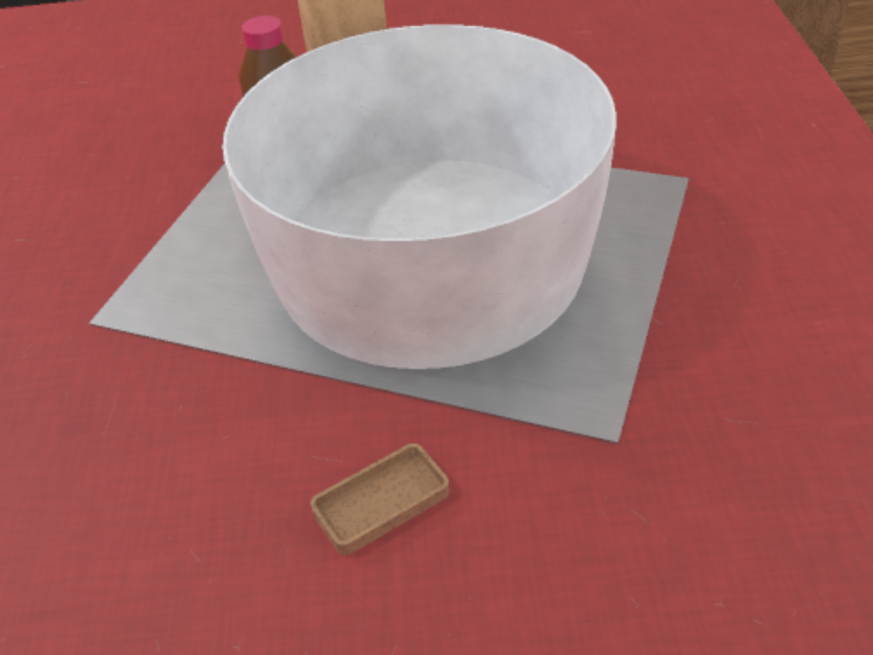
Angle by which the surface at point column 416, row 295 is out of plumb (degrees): 5
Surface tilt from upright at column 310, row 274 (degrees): 5
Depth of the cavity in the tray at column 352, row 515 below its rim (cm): 0.8
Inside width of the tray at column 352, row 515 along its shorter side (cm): 3.5
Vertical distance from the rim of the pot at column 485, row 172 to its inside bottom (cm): 11.3
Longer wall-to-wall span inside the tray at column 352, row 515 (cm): 7.1
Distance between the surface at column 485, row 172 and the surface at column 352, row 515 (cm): 33.6
